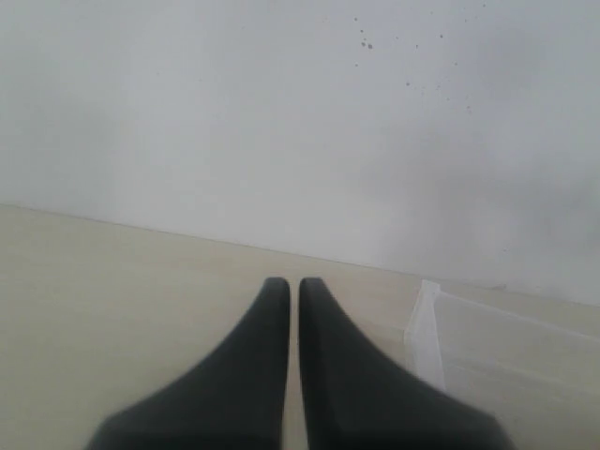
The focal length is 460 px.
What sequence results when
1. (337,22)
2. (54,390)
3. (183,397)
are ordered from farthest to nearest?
1. (337,22)
2. (54,390)
3. (183,397)

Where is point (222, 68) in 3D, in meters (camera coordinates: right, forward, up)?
(-0.085, 0.521, 0.152)

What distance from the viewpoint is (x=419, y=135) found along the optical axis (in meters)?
0.51

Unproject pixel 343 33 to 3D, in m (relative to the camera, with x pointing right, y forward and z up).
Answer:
(0.047, 0.481, 0.177)

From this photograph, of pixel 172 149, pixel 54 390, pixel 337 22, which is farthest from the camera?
pixel 172 149

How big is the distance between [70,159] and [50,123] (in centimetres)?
5.1

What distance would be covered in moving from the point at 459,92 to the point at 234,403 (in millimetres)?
481

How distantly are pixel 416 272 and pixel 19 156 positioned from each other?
0.55m

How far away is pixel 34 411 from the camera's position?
35.9cm

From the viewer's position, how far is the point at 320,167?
54.9 cm

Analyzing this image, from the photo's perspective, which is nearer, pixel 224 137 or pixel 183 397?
pixel 183 397

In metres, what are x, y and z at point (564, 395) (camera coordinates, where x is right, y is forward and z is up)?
(0.260, 0.454, -0.186)

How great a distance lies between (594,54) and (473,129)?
126 millimetres

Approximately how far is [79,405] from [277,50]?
0.38 metres

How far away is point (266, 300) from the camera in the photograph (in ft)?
0.35

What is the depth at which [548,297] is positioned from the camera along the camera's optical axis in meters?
0.58

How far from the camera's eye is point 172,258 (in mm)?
602

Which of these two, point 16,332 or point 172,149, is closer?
point 16,332

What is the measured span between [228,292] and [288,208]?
127 mm

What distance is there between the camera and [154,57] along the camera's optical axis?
531mm

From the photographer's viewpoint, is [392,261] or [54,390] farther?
[392,261]

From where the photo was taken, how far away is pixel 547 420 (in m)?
0.42

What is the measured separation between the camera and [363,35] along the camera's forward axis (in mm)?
478
